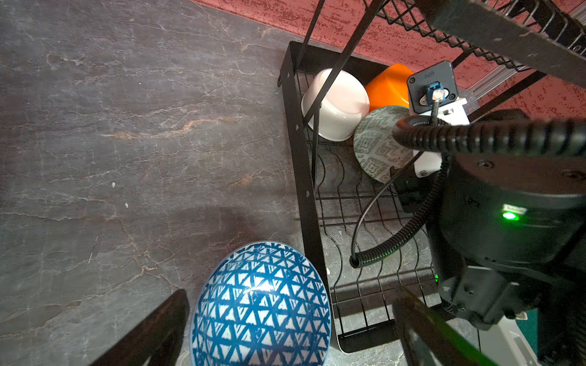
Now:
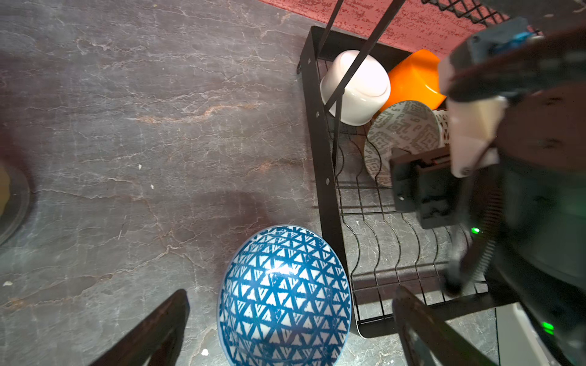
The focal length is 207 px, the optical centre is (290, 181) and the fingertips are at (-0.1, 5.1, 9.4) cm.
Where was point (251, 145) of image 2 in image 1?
[231, 159]
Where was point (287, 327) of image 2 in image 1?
[268, 347]
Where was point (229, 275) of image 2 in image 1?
[204, 297]
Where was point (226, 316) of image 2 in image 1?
[201, 341]
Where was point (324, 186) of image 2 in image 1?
[305, 198]
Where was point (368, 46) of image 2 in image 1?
[341, 62]
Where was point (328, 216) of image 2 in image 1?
[308, 228]
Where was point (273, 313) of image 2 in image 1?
[253, 333]
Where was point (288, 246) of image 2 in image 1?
[268, 262]
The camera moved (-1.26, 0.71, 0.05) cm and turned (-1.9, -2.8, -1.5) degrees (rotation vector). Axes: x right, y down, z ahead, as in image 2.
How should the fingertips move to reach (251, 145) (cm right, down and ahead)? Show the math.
Same point in image 1: (231, 159)
Lens distortion: small
With the camera's turn undone = (231, 159) rotated by (1.9, 2.8, 1.5) degrees = (242, 151)
Disparity in x = 242 − 251 = -9 px, too small to triangulate
Depth ≈ 30.8 cm
Right of the camera ≈ -5.9 cm
Down from the camera ≈ -5.0 cm
Offset = (right, down, depth) − fingertips = (-5.9, -5.0, 30.8) − (-0.1, 5.1, 9.4) = (-5.8, -10.1, 21.4) cm
Would the fingertips close on that exact spot? no
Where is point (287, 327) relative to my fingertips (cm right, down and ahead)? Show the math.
Same point in image 1: (268, 347)
Lens distortion: small, but non-square pixels can throw off triangulation
Depth ≈ 18.0 cm
Right of the camera ≈ -0.2 cm
Down from the camera ≈ 11.9 cm
Offset = (right, down, depth) − fingertips = (-0.2, 11.9, 18.0) − (-0.1, 5.1, 9.4) = (-0.1, 6.8, 8.6) cm
Would the fingertips close on that exact spot? no
